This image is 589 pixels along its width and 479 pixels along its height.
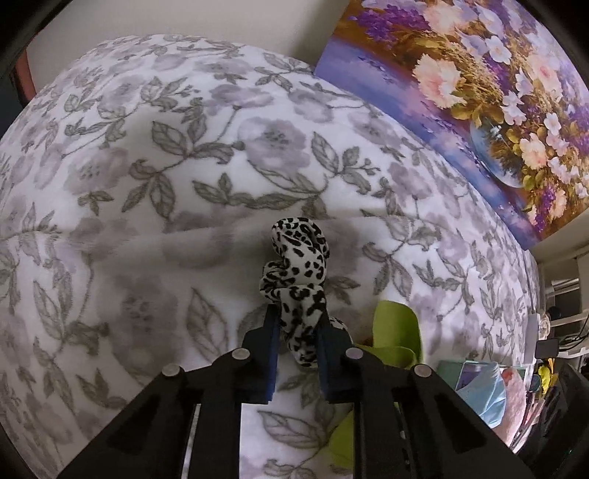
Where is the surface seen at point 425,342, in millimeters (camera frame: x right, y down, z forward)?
(126, 85, 177)

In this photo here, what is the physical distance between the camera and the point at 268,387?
6.7cm

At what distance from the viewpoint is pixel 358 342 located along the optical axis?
0.161 m

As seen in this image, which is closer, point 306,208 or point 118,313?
point 118,313

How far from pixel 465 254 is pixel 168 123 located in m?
0.352

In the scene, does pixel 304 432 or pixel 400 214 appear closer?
pixel 304 432

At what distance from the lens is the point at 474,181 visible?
28.4cm

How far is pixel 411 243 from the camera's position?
200 millimetres

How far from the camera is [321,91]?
0.234 m

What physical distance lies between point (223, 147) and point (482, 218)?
0.385m

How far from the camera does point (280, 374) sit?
13.9 centimetres

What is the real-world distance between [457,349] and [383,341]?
13.5 cm

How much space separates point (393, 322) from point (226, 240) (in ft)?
0.433

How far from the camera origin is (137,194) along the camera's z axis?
142 mm

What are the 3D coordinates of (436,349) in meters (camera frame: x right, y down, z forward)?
(0.143, 0.096, 0.180)

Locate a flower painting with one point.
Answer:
(479,85)

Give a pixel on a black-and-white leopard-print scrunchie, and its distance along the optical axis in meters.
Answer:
[295, 280], 0.121 meters

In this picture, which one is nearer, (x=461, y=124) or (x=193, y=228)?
(x=193, y=228)

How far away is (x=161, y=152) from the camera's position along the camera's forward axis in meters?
0.156
